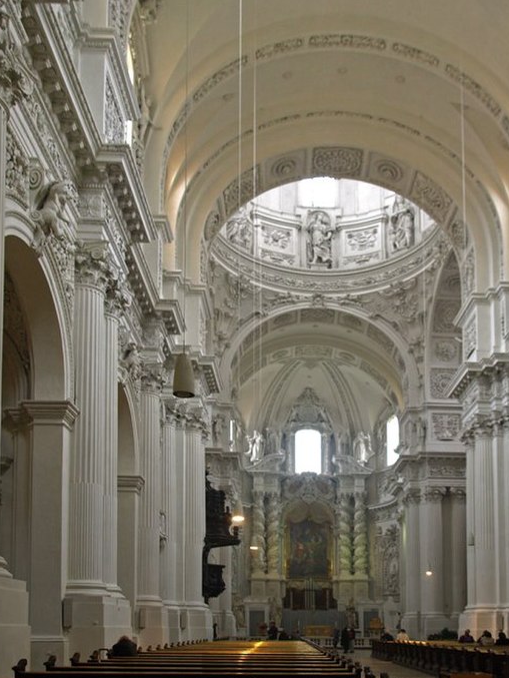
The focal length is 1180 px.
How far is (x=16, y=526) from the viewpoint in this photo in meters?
16.0

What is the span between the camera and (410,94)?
29501mm

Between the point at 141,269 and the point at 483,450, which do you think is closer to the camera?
the point at 141,269

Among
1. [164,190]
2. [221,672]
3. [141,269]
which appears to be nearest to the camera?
[221,672]

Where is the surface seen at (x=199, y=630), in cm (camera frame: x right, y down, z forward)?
(-139, 740, 3001)

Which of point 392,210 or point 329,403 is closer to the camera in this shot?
point 392,210

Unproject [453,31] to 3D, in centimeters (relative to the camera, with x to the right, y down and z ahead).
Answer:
(435, -673, 2576)

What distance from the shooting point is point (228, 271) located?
42630mm

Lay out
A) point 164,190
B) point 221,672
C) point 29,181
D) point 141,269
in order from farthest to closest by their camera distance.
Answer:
point 164,190 → point 141,269 → point 29,181 → point 221,672

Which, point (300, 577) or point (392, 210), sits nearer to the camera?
point (392, 210)

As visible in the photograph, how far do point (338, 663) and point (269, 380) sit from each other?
46204 millimetres

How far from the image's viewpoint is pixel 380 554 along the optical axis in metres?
56.7

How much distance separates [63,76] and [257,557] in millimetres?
44444

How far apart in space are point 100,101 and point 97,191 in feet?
4.69

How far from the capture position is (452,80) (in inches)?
1079

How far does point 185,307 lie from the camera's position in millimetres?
32055

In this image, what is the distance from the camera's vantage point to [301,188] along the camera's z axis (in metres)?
47.5

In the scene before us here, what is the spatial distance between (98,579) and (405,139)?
18.2 meters

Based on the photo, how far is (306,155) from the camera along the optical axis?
3430 centimetres

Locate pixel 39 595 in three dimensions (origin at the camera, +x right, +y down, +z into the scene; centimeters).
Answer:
(-284, 340, 1569)

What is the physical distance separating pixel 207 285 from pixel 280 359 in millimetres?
17155

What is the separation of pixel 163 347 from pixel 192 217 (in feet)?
21.5

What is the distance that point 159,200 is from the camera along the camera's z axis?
86.8 ft
